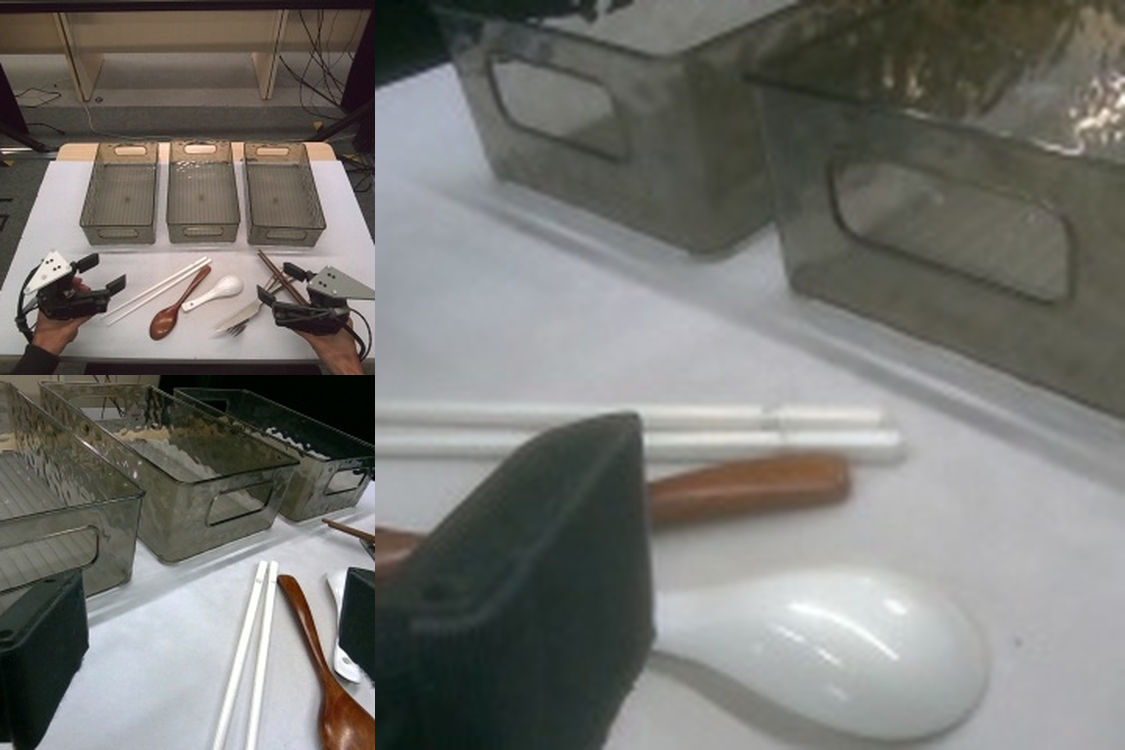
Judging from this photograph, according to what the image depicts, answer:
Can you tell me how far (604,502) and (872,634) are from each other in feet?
0.460

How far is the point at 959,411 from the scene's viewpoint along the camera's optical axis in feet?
0.923

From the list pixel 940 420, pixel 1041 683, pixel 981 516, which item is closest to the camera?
pixel 1041 683

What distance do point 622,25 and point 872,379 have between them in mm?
273

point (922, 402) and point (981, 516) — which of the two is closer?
point (981, 516)

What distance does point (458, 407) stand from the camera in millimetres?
319

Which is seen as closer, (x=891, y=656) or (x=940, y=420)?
(x=891, y=656)

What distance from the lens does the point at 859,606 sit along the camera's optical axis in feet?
0.736

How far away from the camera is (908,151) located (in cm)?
26.9

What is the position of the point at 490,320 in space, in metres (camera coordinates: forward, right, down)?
(0.362, -0.089, -0.019)

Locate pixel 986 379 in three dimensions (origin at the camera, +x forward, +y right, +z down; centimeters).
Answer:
(29.0, 7.2, 0.1)

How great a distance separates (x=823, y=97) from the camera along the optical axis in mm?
282

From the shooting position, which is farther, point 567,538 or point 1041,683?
point 1041,683

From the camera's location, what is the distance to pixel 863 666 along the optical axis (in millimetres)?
213

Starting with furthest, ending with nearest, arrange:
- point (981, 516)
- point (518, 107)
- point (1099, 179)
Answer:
point (518, 107)
point (981, 516)
point (1099, 179)

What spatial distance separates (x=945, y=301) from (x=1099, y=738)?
0.138 m

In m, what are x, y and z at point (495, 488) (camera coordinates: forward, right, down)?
(0.090, -0.022, 0.010)

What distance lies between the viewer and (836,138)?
287 mm

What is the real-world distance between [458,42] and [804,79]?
0.170m

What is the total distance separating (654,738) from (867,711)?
0.046 m

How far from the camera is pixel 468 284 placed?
38.6cm

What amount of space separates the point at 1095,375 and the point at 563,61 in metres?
0.223

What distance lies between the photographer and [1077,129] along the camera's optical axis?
0.411 meters
